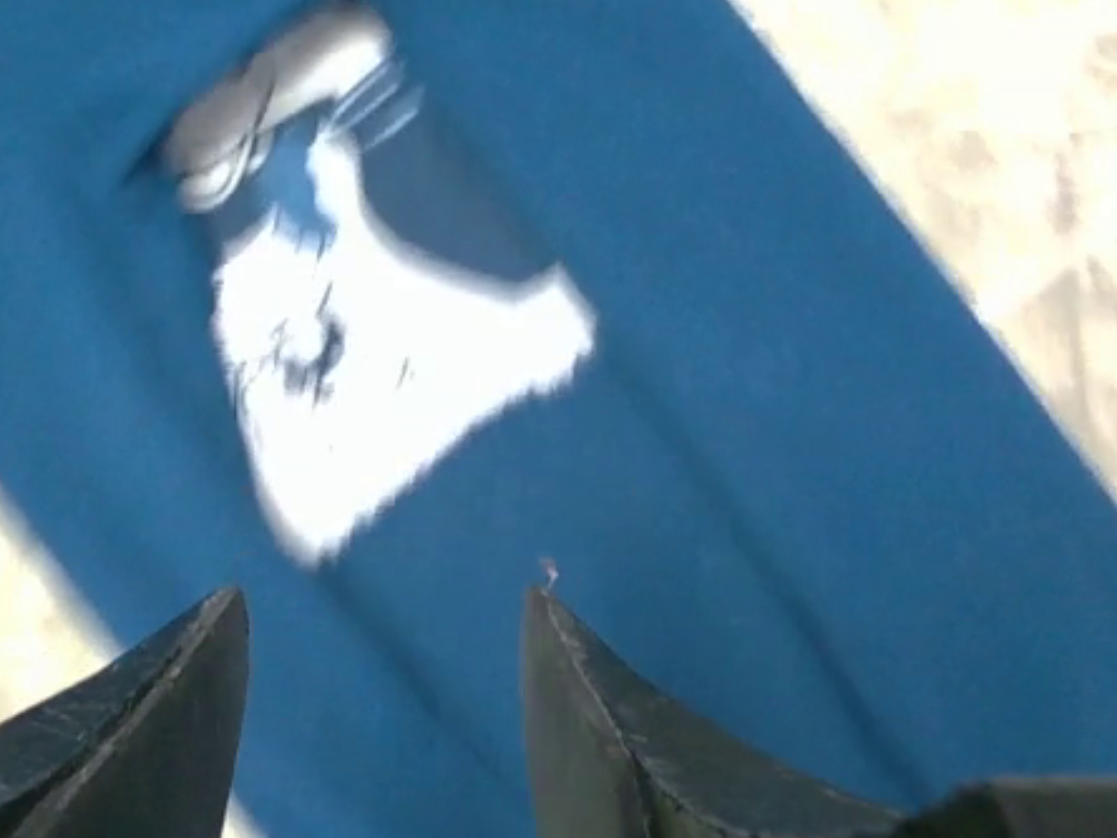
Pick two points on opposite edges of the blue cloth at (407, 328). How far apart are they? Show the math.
True span ≈ 24.1 cm
Endpoints: (73, 582), (766, 56)
Span in pixels = sqrt((766 - 73)^2 + (582 - 56)^2) = 870 px
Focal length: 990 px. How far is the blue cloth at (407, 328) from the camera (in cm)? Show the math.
Distance from the camera = focal length * true span / span in pixels = 990 * 24.1 / 870 = 27.4 cm
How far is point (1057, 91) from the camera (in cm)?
24.9
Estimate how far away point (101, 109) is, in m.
0.276
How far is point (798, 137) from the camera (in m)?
0.252
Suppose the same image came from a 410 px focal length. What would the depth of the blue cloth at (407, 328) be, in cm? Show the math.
Distance from the camera = focal length * true span / span in pixels = 410 * 24.1 / 870 = 11.4 cm
